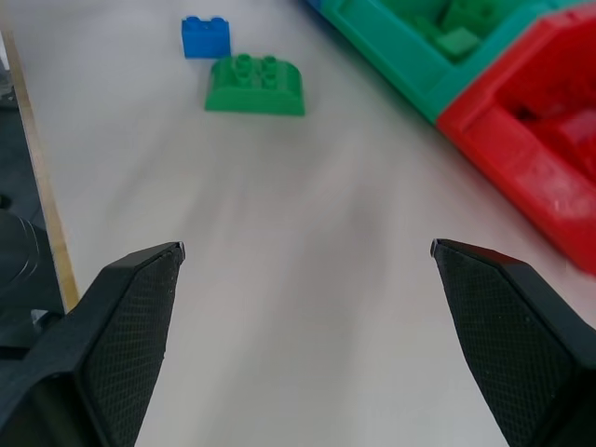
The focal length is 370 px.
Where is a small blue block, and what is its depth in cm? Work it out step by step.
Position in the image: (206, 37)
Endpoints: (182, 37), (229, 37)
Size in the image = 229 - 182 = 47 px
True size ≈ 3.1 cm
Depth = focal length * true size / size in the image = 370 * 3.1 / 47 = 24.4 cm
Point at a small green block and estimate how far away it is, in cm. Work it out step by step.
Position in the image: (247, 84)
Endpoints: (209, 81), (302, 87)
Size in the image = sqrt((302 - 209)^2 + (87 - 81)^2) = 93 px
True size ≈ 5.7 cm
Depth = focal length * true size / size in the image = 370 * 5.7 / 93 = 22.7 cm
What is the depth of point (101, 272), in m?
0.074
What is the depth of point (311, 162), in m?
0.218
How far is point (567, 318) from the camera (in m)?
0.062
